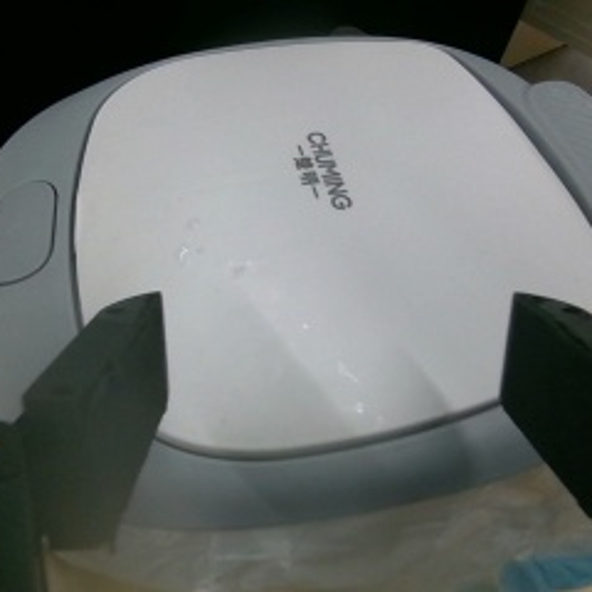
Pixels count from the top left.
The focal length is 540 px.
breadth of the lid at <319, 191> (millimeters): 146
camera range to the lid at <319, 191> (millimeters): 163
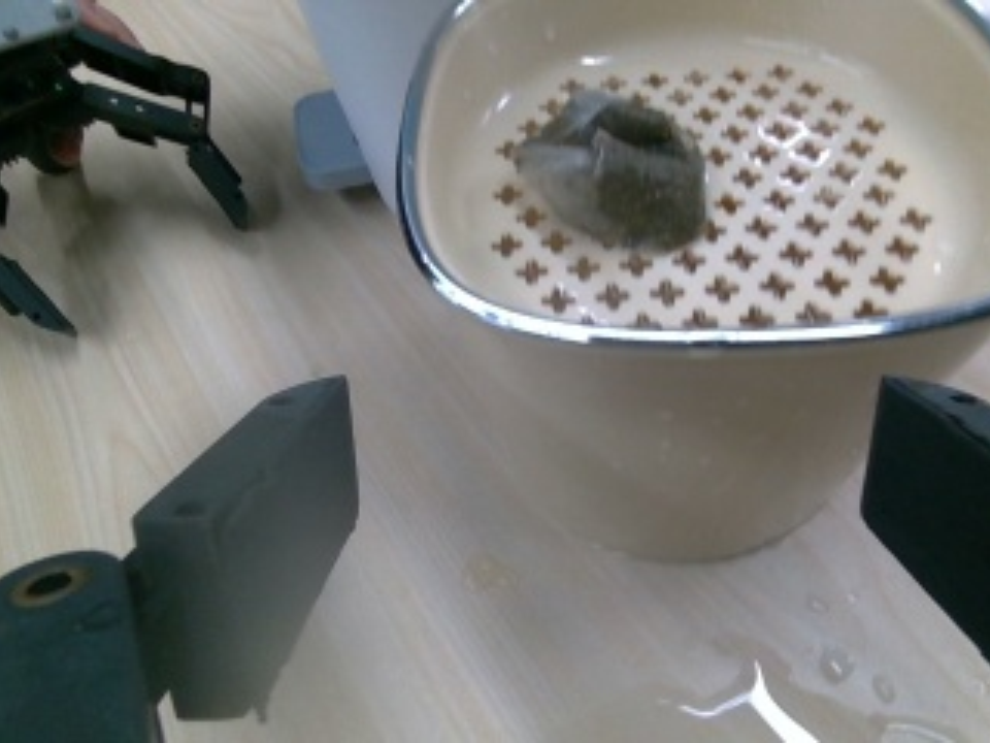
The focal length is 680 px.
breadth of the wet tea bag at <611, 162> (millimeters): 48
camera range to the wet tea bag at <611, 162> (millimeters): 155
